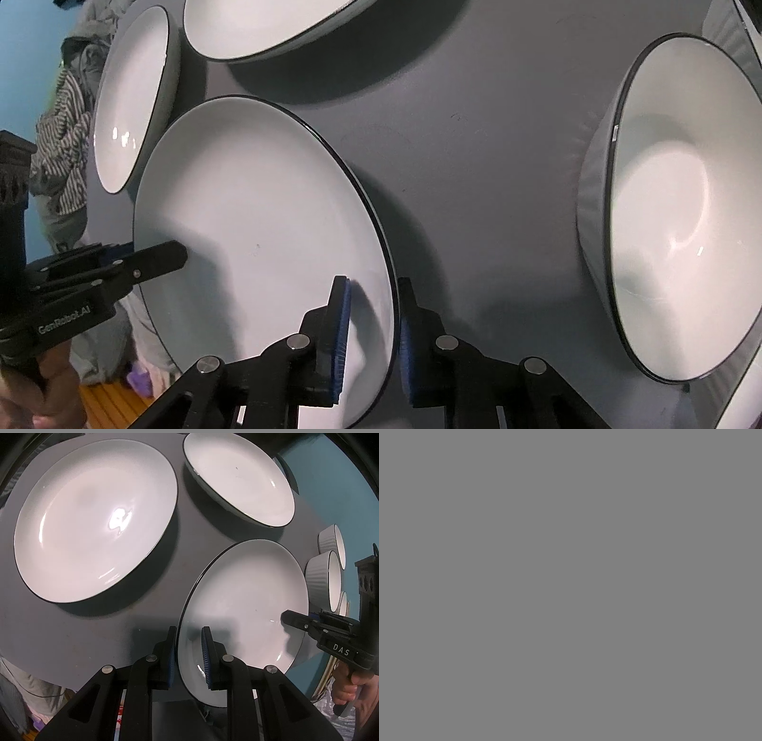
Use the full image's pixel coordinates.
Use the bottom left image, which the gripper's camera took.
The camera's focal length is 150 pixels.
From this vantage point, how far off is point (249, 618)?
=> about 130 mm
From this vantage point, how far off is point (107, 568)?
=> about 104 mm
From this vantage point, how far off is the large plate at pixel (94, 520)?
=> about 104 mm
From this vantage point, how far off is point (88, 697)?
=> about 42 mm
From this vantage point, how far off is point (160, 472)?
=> about 112 mm
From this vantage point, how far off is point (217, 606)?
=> about 118 mm
